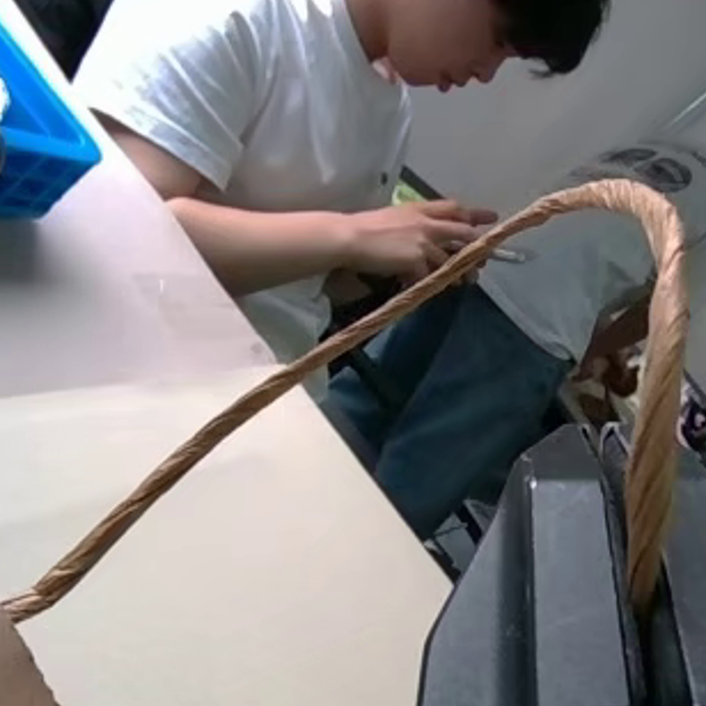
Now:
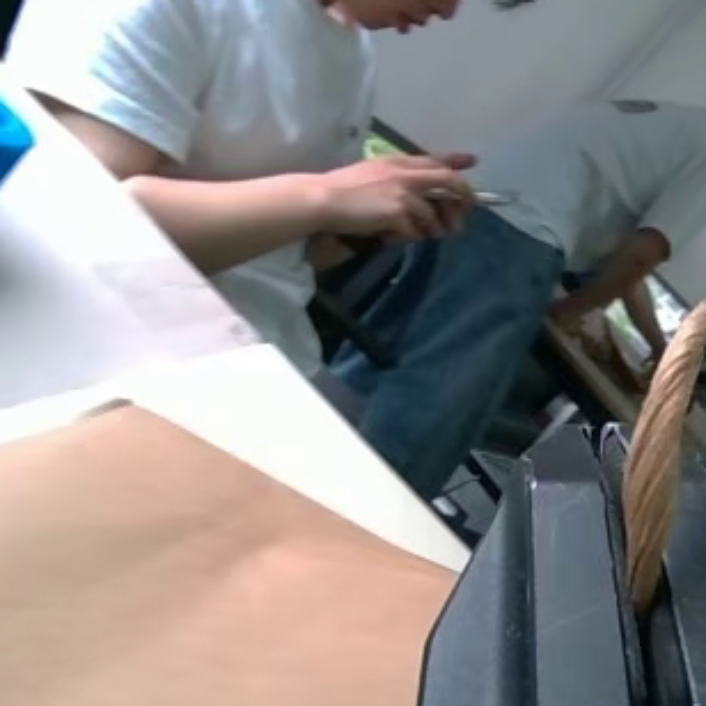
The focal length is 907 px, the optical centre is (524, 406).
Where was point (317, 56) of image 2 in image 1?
[359, 104]
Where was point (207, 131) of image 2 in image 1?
[248, 164]
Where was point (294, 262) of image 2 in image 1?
[314, 294]
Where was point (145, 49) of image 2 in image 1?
[202, 83]
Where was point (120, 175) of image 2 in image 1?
[164, 195]
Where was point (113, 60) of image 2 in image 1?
[171, 91]
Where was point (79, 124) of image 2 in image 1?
[132, 145]
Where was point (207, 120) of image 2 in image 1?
[250, 153]
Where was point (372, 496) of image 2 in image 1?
[365, 516]
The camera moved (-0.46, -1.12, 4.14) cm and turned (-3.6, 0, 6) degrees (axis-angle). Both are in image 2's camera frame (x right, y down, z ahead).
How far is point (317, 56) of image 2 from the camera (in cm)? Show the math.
Match in image 1: (359, 104)
Lens distortion: small
With the camera's turn undone = (359, 104) rotated by (3.6, 0, -6) degrees = (321, 59)
Parallax in x = 321 - 317 = 4 px, too small to triangulate
Depth by eye ≈ 93.1 cm
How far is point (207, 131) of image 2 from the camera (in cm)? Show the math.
Match in image 1: (248, 164)
Lens distortion: small
With the camera's turn undone = (248, 164) rotated by (3.6, 0, -6) degrees = (216, 133)
Parallax in x = 216 - 207 = 9 px, too small to triangulate
Depth by eye ≈ 85.0 cm
